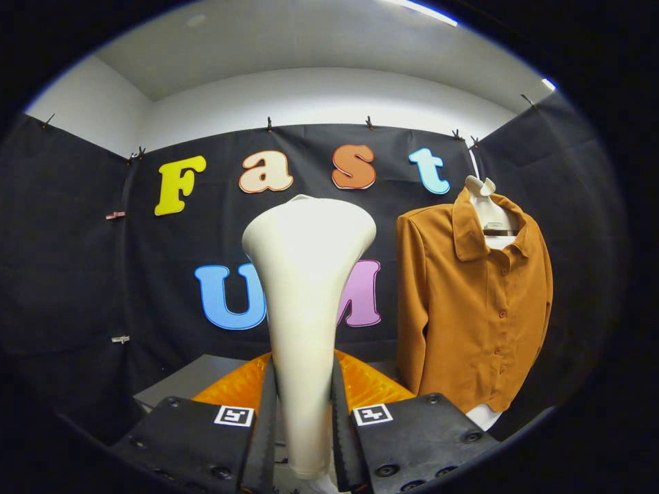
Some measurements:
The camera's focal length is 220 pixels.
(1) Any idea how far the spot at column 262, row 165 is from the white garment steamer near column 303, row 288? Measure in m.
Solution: approximately 0.911 meters
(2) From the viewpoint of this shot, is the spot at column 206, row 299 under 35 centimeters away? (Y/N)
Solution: N
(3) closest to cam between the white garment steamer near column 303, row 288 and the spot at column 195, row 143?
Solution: the white garment steamer near column 303, row 288
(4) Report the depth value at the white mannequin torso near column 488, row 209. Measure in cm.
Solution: approximately 39.8 centimeters
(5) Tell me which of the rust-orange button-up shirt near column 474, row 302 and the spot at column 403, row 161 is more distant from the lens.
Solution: the spot at column 403, row 161
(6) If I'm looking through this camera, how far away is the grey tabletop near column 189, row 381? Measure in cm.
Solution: approximately 33.5 centimeters
